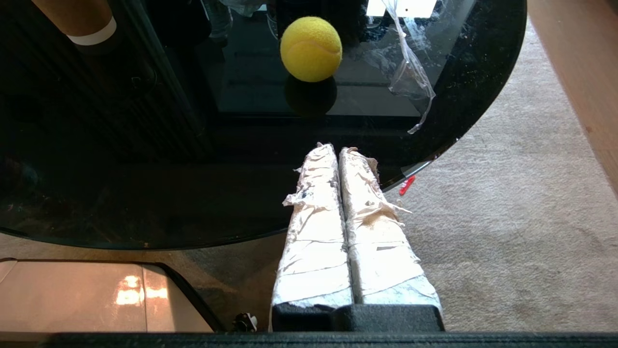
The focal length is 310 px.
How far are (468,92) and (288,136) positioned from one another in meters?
0.21

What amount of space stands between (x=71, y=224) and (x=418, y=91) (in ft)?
1.21

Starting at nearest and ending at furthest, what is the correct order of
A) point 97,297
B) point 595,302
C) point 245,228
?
1. point 245,228
2. point 97,297
3. point 595,302

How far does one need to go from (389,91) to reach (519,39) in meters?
0.20

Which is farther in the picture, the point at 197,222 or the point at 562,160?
the point at 562,160

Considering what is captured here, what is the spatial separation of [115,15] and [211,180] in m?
0.28

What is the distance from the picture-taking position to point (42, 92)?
13.39 inches

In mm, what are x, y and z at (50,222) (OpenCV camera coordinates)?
(-230, 41, 274)

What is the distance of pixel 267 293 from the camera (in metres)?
0.66

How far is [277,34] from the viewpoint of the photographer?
38.9 cm

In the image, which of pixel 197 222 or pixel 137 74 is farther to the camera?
pixel 137 74

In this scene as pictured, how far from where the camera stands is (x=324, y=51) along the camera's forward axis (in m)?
0.31

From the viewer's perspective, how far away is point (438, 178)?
778 mm

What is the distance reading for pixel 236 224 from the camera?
0.28 m

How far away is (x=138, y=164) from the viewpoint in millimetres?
303

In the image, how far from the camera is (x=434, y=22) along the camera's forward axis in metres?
0.40

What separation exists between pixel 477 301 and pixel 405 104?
523 mm

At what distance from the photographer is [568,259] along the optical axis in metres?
0.69

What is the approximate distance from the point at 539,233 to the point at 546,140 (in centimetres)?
27.8

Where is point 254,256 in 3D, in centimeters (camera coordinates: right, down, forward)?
(-12.3, 18.0, 68.8)

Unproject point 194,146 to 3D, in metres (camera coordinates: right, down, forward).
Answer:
(-0.116, -0.029, 0.313)

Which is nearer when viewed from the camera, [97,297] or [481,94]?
[481,94]

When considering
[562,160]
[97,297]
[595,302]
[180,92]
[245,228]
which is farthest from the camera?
[562,160]
